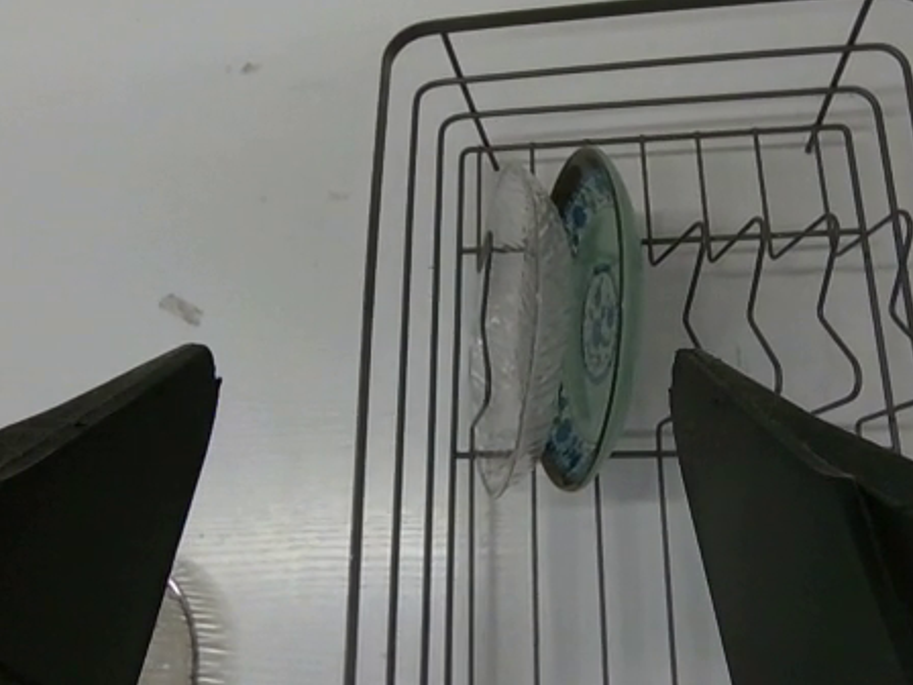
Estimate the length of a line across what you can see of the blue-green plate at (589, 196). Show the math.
Real size ≈ 13.6 cm
Opposite edges: (588, 483), (600, 151)
Apparent size = √((600 − 588)² + (483 − 151)²) = 332 px
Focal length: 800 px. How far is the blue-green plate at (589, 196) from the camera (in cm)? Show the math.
Distance from the camera = focal length × real size ÷ apparent size = 800 × 13.6 ÷ 332 = 32.8 cm
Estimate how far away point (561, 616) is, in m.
0.38
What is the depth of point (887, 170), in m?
0.42
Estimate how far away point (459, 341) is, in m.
0.44
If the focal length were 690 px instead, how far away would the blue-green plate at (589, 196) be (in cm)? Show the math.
Distance from the camera = focal length × real size ÷ apparent size = 690 × 13.6 ÷ 332 = 28.3 cm
